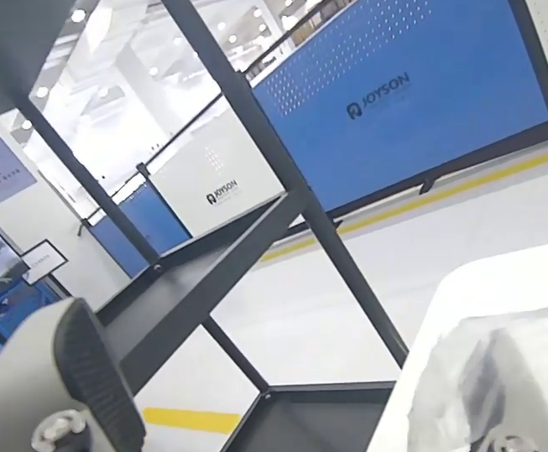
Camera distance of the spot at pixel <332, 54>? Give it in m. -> roughly 2.41m
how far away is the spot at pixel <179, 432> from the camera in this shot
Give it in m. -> roughly 1.65m
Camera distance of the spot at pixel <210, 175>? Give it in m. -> roughly 3.15m
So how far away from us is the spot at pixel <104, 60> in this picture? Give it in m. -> roughly 4.61m
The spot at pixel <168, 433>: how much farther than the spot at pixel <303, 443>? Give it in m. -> roughly 1.09m
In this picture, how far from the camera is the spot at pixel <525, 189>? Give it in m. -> roughly 1.81m
